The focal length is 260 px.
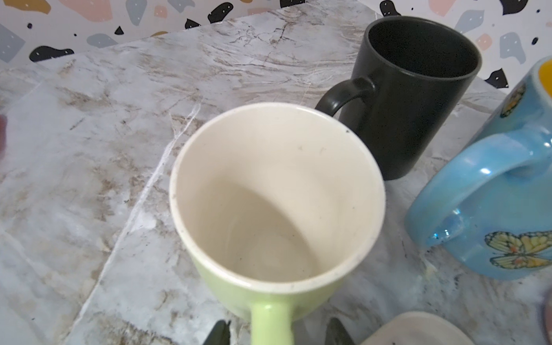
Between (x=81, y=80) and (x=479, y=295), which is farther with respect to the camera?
(x=81, y=80)

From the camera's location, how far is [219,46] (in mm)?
359

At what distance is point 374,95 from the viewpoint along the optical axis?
187mm

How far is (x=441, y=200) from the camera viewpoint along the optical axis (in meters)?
0.14

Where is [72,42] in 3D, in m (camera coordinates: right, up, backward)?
(-0.285, 0.171, -0.379)

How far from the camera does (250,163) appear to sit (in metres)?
0.14

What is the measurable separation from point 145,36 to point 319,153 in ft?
1.36

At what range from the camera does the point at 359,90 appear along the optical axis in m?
0.18

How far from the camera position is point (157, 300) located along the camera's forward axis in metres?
0.17

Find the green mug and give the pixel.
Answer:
[274,210]

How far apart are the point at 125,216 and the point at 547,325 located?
0.986 ft

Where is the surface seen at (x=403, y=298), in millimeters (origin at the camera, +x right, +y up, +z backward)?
(87, -81, -179)

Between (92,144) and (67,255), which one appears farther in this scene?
(92,144)

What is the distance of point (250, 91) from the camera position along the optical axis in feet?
1.00

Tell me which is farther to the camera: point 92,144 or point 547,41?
point 547,41

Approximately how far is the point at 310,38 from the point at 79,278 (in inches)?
14.59

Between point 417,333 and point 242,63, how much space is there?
31.1cm

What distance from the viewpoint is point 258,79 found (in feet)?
1.05
